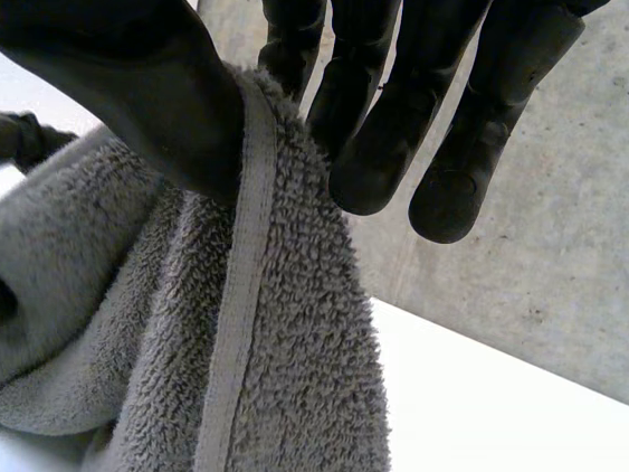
> Do you think the surface at (430,320) or the surface at (601,253) is closer to the camera?
The closer one is the surface at (601,253).
> What is the Euclidean distance between the surface at (542,191) and the surface at (425,340)?
Best guess: 26.8 cm.
> Would you say the surface at (542,191) sits under 100 cm away from the camera?
Yes
> How much is the distance from the surface at (430,320) to the surface at (469,252)?
Best guess: 13.0 cm.
> I'd like the distance from the camera to the surface at (588,210).
It's 60.2 cm away.
> Is the separation between the surface at (469,252) and the camera under 90 cm?
Yes
> Guess how far the surface at (543,104) is from the lens.
I'd estimate 61.8 cm.
